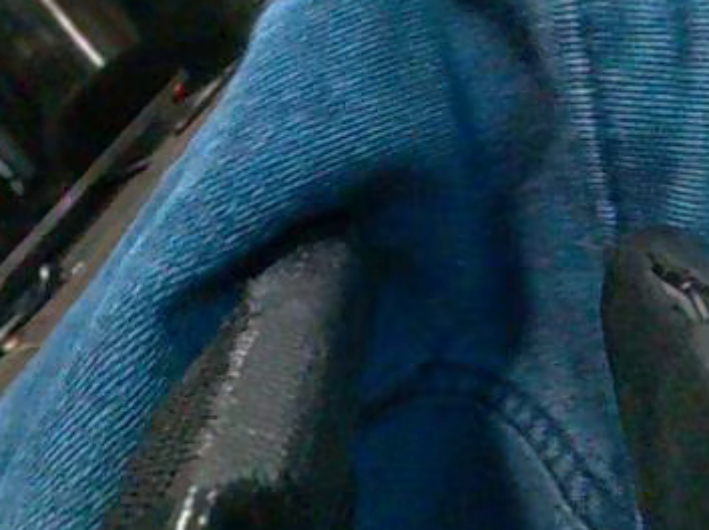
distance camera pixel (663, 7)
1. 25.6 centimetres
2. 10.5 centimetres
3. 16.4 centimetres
2. 10.5 centimetres

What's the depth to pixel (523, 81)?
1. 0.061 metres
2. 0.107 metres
2. 0.107 metres

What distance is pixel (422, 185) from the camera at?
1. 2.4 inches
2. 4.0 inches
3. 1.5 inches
2. 4.0 inches

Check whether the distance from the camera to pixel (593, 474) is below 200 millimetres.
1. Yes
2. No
1. Yes

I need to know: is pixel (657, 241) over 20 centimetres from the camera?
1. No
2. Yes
1. No

